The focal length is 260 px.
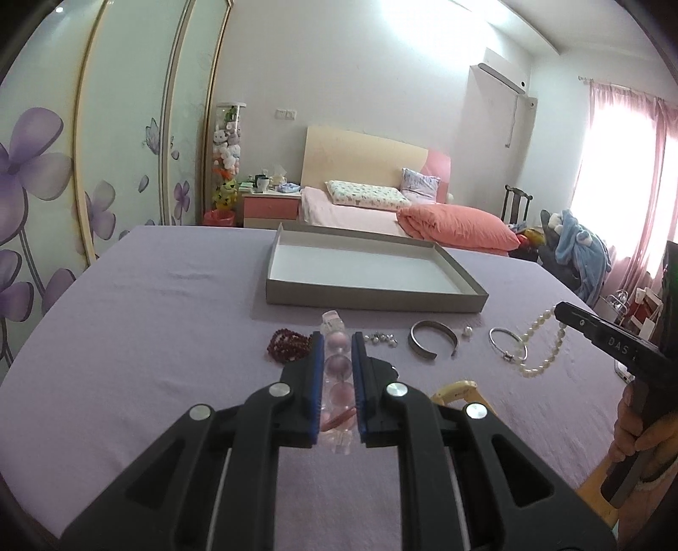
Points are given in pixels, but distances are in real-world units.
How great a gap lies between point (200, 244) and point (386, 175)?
7.222 feet

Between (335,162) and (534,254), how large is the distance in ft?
7.00

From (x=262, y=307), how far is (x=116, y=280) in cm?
24.5

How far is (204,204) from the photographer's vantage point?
2.09 metres

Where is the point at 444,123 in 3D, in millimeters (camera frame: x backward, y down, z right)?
(-2198, -1582, 1099)

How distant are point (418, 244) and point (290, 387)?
19.89 inches

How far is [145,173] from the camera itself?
999 millimetres

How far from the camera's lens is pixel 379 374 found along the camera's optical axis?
8.5cm

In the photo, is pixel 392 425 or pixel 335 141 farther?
pixel 335 141

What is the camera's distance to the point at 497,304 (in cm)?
41.3

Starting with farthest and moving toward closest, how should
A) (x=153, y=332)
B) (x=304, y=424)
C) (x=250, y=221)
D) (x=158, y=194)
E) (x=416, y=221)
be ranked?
(x=250, y=221) > (x=416, y=221) > (x=158, y=194) > (x=153, y=332) > (x=304, y=424)

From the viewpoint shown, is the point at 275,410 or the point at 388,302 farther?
the point at 388,302

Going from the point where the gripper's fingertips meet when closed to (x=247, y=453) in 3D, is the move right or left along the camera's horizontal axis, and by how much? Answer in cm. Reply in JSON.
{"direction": "left", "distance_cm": 2.1}

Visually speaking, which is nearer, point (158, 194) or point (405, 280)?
point (405, 280)

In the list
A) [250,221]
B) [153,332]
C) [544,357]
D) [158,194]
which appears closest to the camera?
[153,332]

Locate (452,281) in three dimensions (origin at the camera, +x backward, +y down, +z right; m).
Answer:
(-0.456, 0.010, 0.215)

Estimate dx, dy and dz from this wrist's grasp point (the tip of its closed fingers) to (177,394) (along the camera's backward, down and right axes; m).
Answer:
(-0.049, 0.070, -0.141)

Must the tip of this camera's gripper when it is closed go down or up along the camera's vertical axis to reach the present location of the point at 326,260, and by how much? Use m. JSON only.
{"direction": "up", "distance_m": 0.062}

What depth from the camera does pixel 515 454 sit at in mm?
43

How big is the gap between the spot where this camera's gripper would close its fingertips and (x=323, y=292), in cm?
18.7

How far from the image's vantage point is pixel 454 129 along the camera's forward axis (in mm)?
2248

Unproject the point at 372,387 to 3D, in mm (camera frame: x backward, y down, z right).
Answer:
(-76, 35, 11)

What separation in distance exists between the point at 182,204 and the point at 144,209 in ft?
1.77

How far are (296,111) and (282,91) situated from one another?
24.0cm

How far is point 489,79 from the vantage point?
6.421ft

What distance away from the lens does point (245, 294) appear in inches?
12.83

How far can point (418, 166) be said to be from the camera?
2326 millimetres
